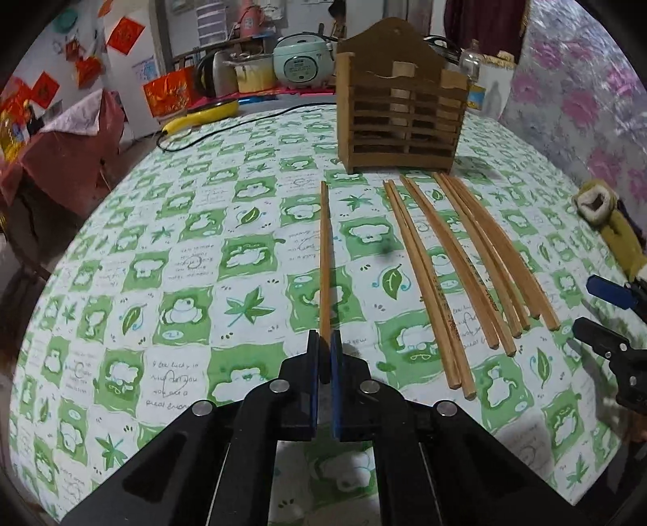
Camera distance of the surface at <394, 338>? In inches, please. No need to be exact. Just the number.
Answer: 5
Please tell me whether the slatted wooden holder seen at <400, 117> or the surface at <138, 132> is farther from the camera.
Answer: surface at <138, 132>
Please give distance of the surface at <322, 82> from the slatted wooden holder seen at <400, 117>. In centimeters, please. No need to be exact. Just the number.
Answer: 73
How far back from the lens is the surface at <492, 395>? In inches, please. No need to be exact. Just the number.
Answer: 4
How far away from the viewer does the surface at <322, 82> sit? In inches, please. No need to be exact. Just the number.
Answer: 28
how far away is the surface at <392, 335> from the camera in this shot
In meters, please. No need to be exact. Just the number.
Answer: 0.14
